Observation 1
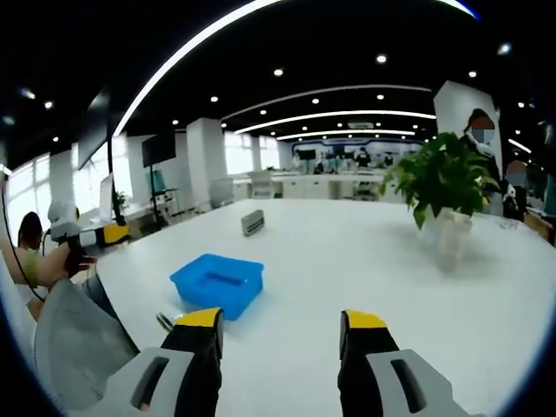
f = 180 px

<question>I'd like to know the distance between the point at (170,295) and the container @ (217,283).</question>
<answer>~0.12 m</answer>
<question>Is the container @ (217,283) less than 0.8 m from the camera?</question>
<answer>yes</answer>
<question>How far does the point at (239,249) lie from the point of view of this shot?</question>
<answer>Maybe 0.56 m.</answer>
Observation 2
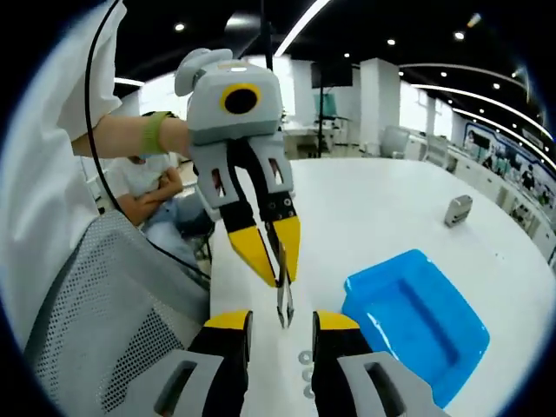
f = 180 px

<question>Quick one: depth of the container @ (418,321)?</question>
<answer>The camera is 0.15 m from the container @ (418,321).</answer>
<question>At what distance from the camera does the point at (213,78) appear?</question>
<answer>Estimated at 0.08 m.</answer>
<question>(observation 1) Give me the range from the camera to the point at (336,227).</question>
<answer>It's about 0.67 m away.</answer>
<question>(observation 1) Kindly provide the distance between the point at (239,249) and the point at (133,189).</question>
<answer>Just about 4.19 m.</answer>
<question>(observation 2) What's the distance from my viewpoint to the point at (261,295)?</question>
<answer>0.21 m or so.</answer>
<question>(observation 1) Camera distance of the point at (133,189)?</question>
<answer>Roughly 3.12 m.</answer>
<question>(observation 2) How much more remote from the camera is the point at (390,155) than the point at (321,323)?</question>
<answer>Close to 1.96 m.</answer>
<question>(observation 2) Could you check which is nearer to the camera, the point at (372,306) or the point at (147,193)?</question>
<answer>The point at (372,306) is nearer.</answer>
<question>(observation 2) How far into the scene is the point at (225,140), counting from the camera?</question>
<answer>It's 0.14 m away.</answer>
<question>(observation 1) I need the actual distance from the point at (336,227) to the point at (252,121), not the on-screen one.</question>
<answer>approx 5.41 m</answer>
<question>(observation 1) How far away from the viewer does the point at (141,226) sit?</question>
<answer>It's 2.28 m away.</answer>
